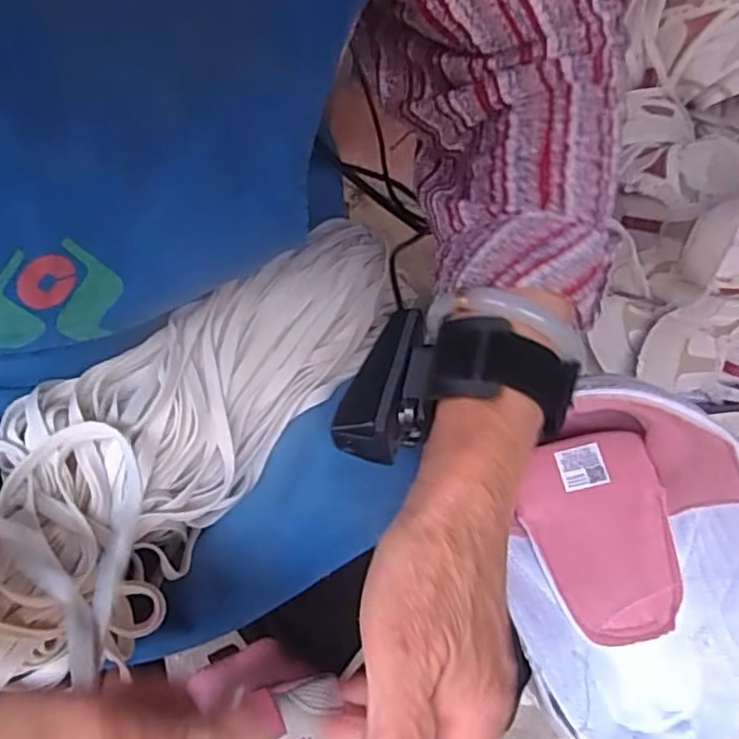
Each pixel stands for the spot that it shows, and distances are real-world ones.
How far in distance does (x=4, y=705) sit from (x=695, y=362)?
0.636 m

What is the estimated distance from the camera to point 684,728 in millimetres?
367

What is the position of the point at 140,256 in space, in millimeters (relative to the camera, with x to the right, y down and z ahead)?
(-103, -49, 290)

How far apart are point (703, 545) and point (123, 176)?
35.0 cm

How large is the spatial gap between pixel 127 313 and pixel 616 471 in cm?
29.9

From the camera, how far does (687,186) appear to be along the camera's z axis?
0.594 m

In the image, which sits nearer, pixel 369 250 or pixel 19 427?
pixel 19 427

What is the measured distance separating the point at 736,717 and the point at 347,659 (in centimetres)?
20.7

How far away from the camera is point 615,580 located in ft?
1.262

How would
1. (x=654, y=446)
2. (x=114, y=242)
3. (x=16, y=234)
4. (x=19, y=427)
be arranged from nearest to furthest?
(x=16, y=234) → (x=114, y=242) → (x=19, y=427) → (x=654, y=446)

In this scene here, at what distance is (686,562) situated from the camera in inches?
15.04

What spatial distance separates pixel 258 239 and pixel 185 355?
73 millimetres

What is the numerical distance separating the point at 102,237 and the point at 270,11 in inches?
4.43

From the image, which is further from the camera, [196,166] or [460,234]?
[460,234]

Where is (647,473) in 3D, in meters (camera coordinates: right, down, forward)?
(0.163, 0.064, 0.408)

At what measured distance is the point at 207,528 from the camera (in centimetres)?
35.5

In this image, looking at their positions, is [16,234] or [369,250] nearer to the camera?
[16,234]

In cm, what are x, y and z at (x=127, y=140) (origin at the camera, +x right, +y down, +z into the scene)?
(-9.0, -8.4, 24.5)

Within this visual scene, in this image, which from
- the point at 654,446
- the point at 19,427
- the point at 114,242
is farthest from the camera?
the point at 654,446

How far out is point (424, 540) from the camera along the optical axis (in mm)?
229

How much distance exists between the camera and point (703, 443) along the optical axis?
0.363 meters

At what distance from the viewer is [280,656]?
34.8 centimetres

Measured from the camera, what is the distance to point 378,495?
1.139ft
